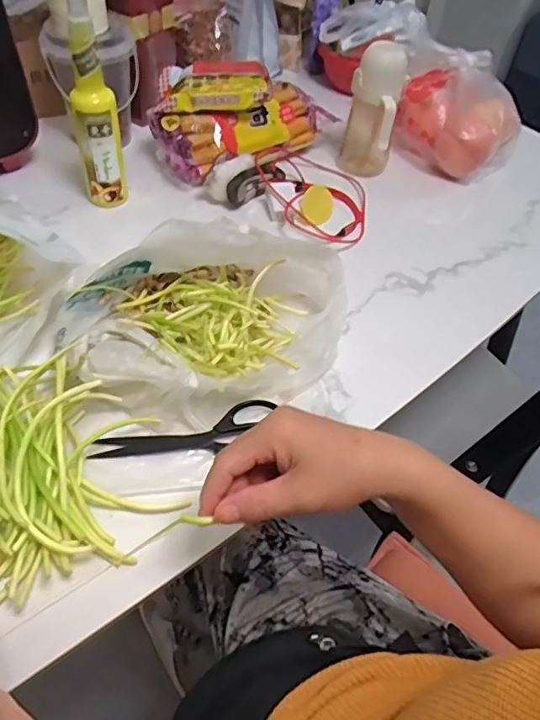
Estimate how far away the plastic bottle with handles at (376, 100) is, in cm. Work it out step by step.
Endpoints: (387, 40), (357, 176)
Actual span ≈ 19.5 cm
Span in pixels = √((387 − 357)² + (176 − 40)²) = 139 px
Focal length ≈ 530 px
Distance = focal length × actual span ÷ span in pixels = 530 × 19.5 ÷ 139 = 74.4 cm
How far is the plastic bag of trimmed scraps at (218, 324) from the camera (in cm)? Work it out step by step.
Endpoints: (57, 320), (345, 320)
Actual span ≈ 28.3 cm
Span in pixels = 345 − 57 = 288 px
Distance = focal length × actual span ÷ span in pixels = 530 × 28.3 ÷ 288 = 52.1 cm
